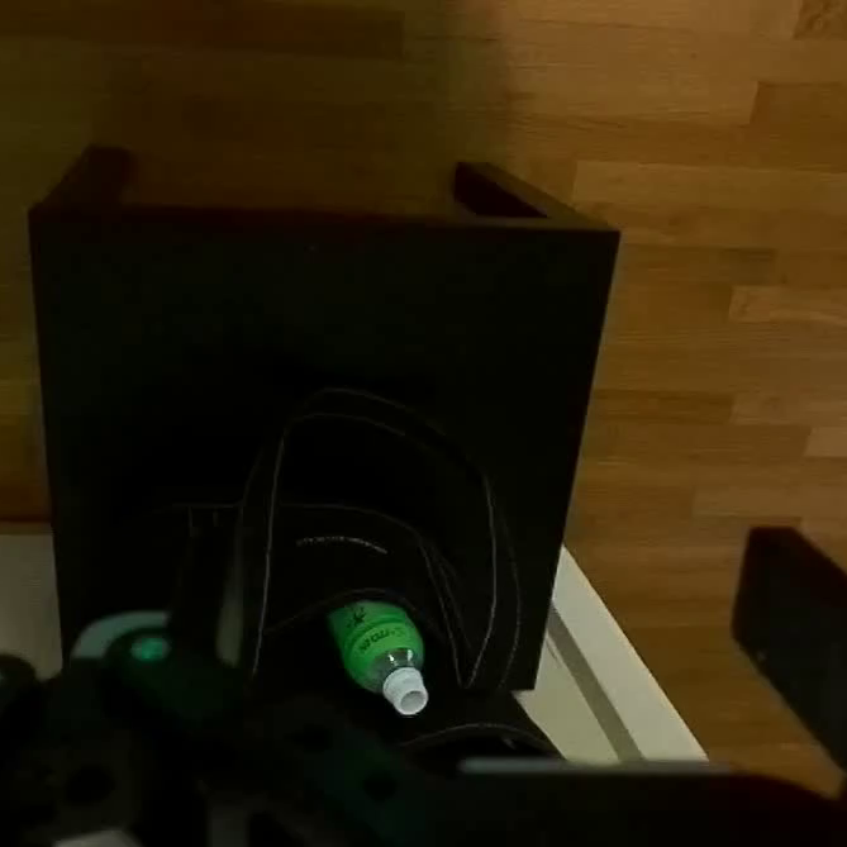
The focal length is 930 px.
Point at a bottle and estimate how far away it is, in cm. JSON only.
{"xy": [374, 631], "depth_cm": 72.8}
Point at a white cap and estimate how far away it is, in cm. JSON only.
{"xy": [401, 685], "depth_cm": 69.6}
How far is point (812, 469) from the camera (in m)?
1.520
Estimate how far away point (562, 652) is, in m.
1.193
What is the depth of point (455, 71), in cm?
121.5
